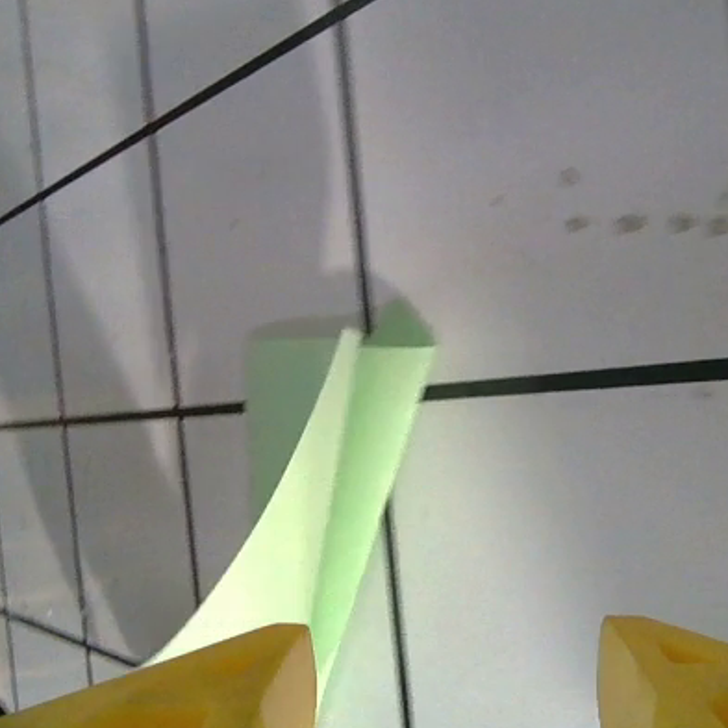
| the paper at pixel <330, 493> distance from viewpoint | 203 mm |
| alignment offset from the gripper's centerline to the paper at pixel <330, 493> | Left 32 mm / down 44 mm |
